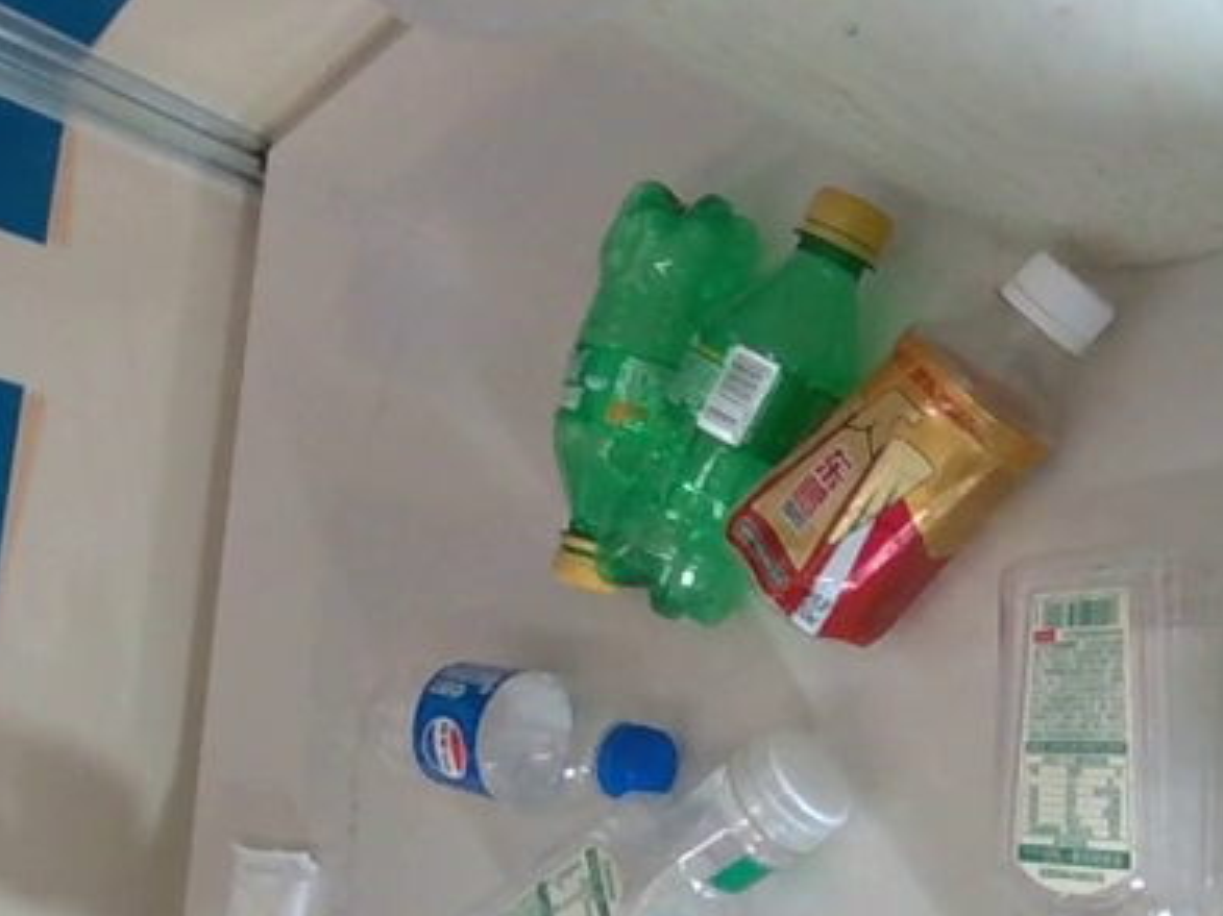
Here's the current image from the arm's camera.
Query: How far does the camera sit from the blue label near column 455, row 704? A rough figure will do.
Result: 51 cm
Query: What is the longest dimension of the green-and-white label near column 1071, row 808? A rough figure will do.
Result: 8 cm
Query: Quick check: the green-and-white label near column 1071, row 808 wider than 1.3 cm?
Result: yes
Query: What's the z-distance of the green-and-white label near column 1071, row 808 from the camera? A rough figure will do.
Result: 31 cm
